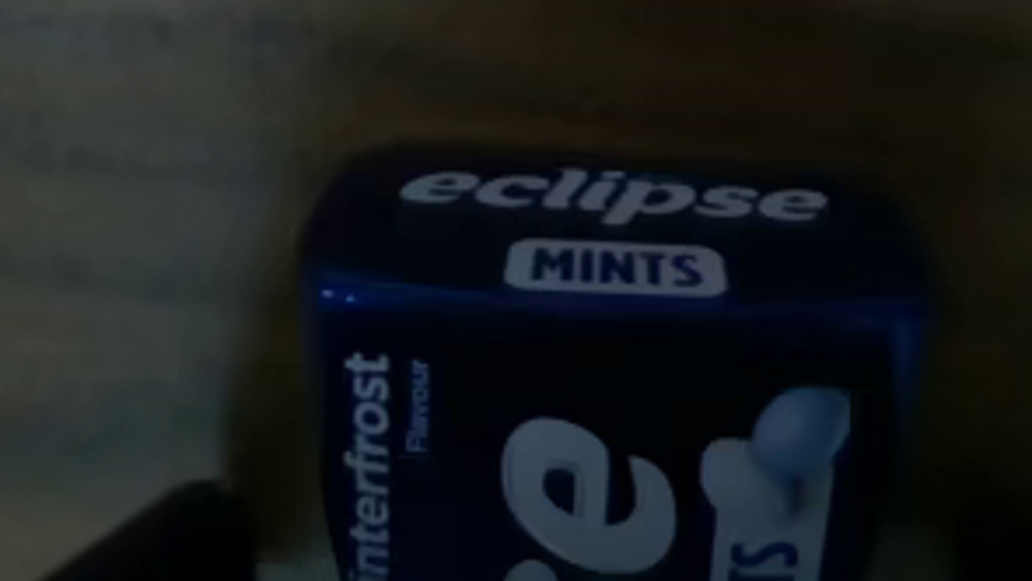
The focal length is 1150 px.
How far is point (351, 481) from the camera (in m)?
0.07
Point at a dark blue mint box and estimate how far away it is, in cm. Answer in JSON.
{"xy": [613, 337], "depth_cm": 6.8}
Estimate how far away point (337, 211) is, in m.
0.07
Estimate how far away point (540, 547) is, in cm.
7.2
